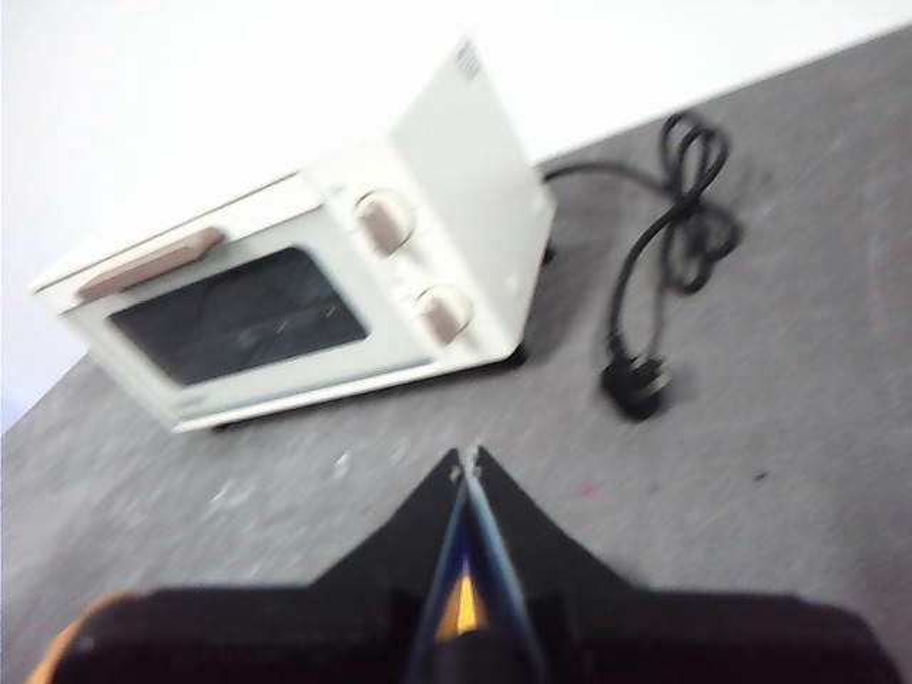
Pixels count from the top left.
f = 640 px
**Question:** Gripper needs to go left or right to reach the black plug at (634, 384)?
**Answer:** Right, as far as I can tell.

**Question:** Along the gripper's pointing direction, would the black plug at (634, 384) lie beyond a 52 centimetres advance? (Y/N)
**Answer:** N

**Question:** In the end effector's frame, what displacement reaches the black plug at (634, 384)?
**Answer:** You'd move 9.6 centimetres to the right, 8.3 centimetres down and 21.7 centimetres forward.

